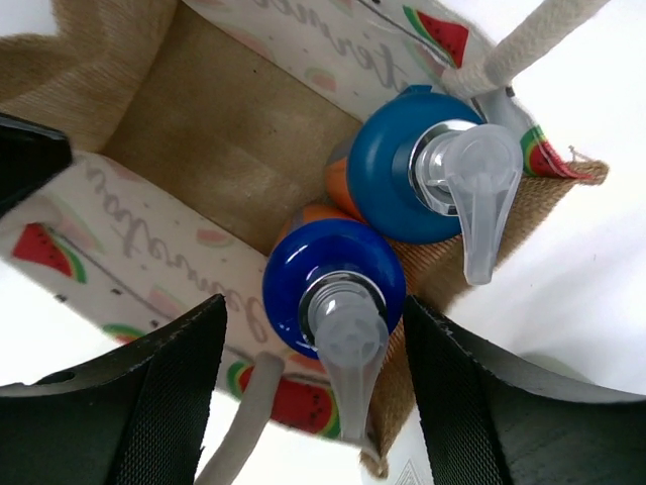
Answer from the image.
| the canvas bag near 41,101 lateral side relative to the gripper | Left |
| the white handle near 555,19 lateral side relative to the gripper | Right |
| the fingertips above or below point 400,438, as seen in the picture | Above |
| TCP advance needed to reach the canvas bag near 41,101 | 5.7 cm |
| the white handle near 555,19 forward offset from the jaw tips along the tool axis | 1.9 cm |
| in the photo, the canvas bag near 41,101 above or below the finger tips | Above |
